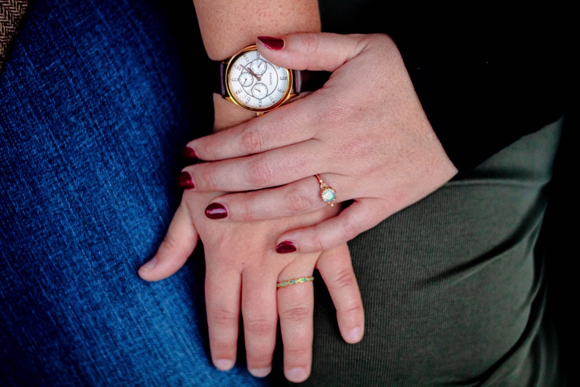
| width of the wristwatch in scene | 3.7 centimetres |
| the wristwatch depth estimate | 28.1 centimetres |
